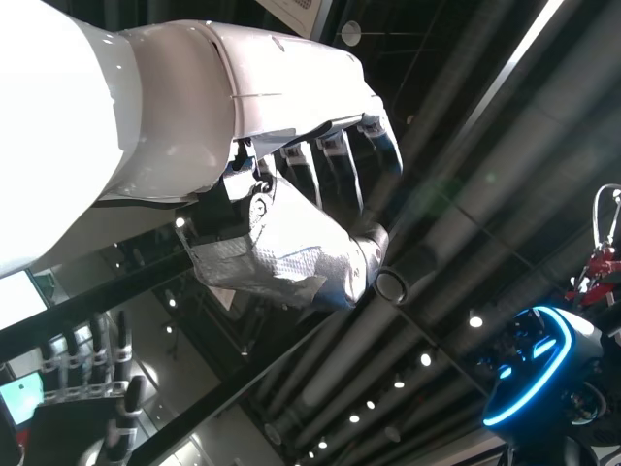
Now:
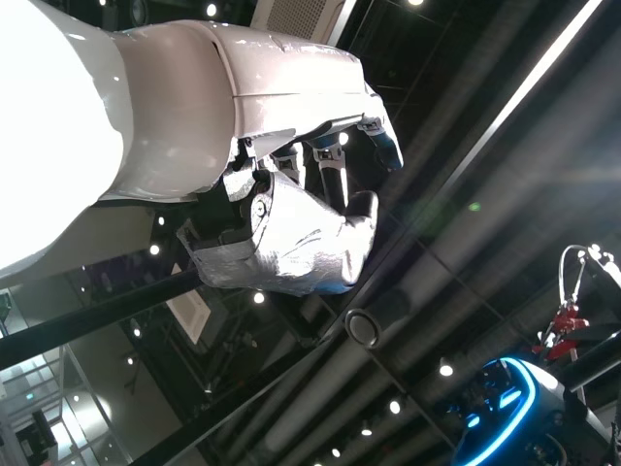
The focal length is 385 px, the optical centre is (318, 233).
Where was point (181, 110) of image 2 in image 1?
moved
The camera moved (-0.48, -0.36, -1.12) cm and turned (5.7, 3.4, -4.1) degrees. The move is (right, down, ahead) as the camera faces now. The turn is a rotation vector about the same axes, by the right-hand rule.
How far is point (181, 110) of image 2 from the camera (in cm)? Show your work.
In image 1: it moved, so can't triangulate
Depth ≈ 10.8 cm
